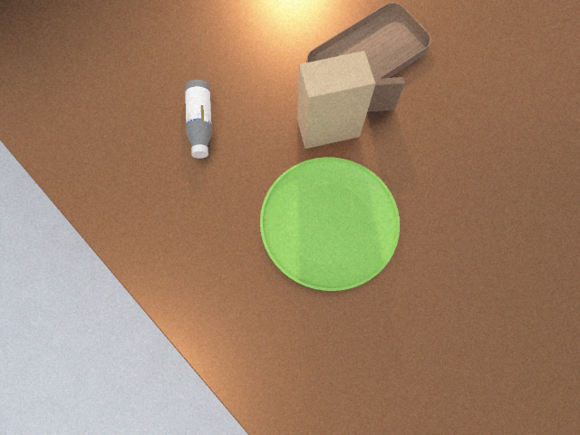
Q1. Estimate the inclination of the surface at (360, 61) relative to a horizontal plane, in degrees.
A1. 0°.

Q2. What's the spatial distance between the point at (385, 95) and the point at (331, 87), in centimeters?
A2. 17.9 cm.

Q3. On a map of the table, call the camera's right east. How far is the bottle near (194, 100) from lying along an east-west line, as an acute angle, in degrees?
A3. 85°.

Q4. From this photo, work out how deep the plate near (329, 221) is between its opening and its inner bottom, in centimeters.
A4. 1.7 cm.

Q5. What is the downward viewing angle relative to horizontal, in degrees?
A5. 73°.

